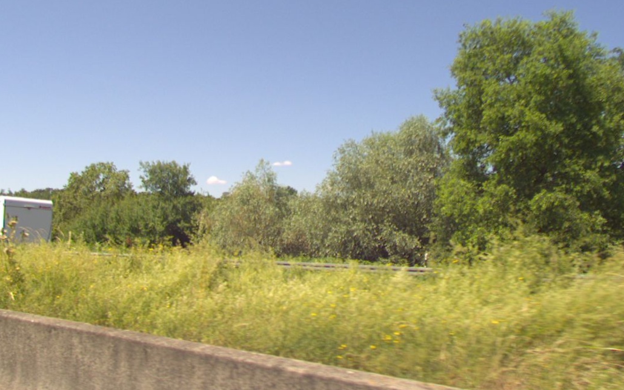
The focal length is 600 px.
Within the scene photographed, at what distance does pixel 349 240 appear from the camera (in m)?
34.5

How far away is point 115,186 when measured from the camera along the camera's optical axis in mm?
77749

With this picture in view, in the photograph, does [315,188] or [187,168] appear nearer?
[315,188]

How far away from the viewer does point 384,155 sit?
37.4 meters

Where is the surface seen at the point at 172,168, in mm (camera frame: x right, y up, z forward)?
(-12837, 2386, 54845)

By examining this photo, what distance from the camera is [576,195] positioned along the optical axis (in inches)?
1035

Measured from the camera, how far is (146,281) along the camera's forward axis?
6009mm

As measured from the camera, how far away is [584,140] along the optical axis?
27331 mm

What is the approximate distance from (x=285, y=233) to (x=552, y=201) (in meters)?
16.9

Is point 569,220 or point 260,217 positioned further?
point 260,217

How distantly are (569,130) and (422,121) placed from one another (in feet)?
34.7

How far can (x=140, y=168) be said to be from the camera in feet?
178

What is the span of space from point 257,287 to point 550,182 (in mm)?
29989

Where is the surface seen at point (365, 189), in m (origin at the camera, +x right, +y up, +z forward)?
(3.15, 0.30, 37.21)

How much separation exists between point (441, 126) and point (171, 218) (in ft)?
90.8

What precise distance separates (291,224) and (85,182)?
47.7 m

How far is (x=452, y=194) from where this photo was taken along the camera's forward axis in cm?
3108

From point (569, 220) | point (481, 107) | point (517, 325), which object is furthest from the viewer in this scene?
point (481, 107)

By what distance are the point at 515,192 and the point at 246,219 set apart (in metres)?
16.8

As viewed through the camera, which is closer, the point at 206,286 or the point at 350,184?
the point at 206,286

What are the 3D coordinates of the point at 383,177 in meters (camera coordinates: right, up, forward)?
(4.21, 0.97, 36.75)

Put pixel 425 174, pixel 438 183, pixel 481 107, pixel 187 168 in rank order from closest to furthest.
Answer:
1. pixel 481 107
2. pixel 438 183
3. pixel 425 174
4. pixel 187 168

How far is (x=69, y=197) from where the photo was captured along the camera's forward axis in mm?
76273
